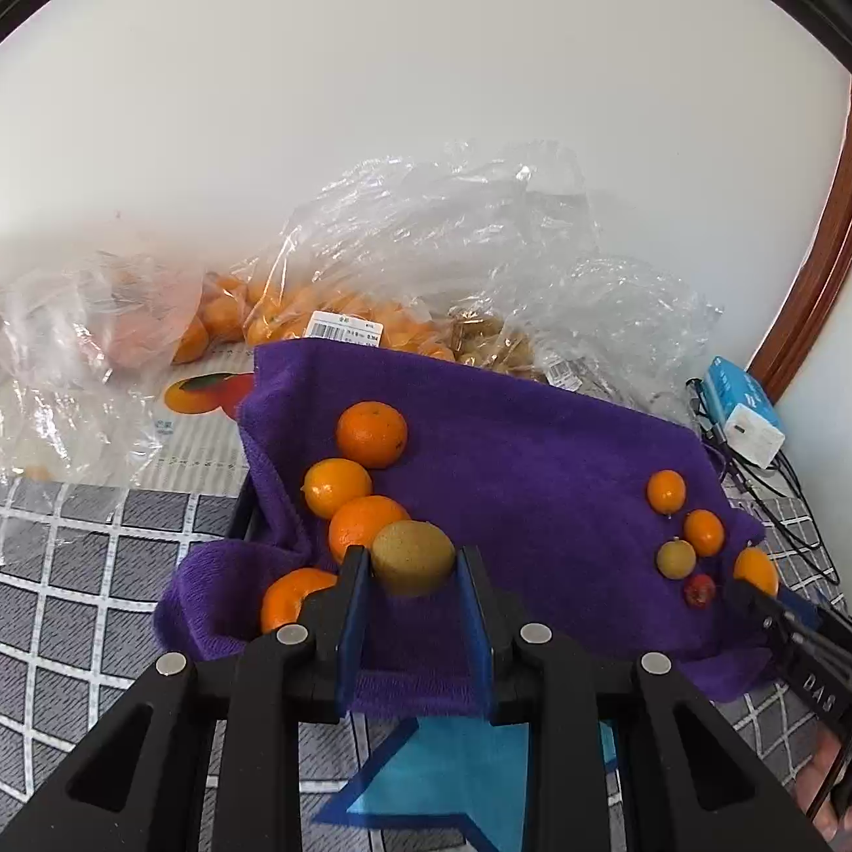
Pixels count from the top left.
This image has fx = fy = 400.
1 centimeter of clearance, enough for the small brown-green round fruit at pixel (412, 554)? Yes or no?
No.
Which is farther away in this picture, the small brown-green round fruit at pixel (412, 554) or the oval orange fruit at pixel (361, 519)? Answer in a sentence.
The farther one is the oval orange fruit.
